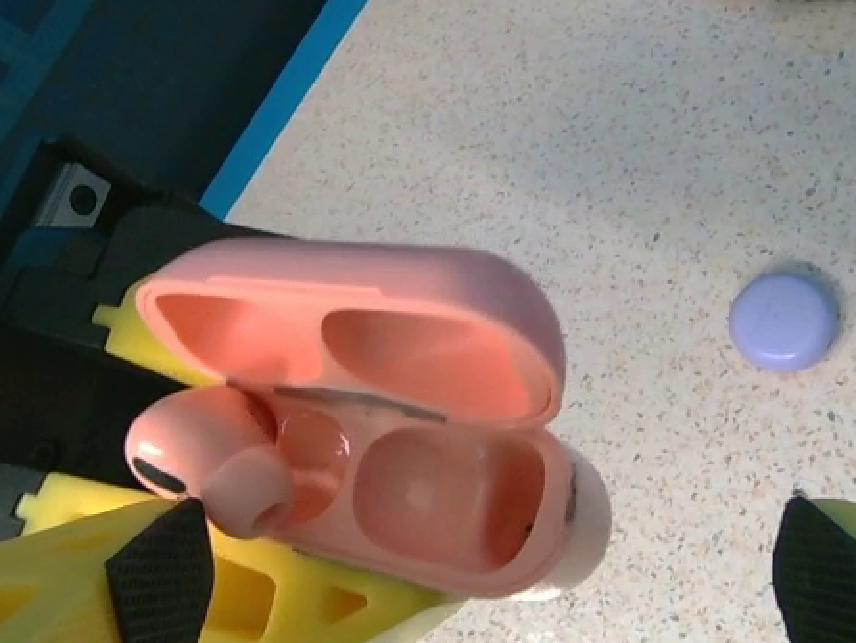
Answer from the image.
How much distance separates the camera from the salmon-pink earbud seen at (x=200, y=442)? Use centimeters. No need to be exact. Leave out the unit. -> 9
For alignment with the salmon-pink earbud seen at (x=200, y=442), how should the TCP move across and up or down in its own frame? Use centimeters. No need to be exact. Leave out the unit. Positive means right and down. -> (-4, -1)
